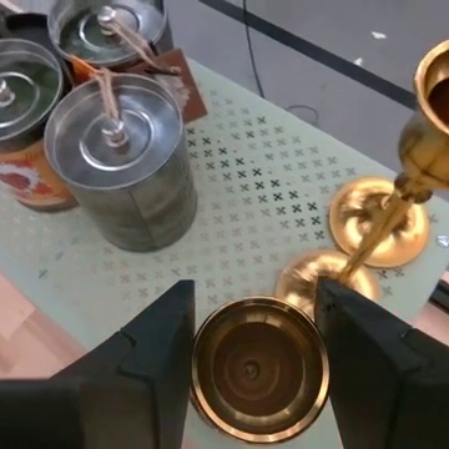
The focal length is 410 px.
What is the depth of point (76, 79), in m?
0.24
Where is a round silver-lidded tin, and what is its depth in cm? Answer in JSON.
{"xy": [127, 176], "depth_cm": 20.9}
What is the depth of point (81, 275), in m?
0.28
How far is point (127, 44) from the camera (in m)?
0.24
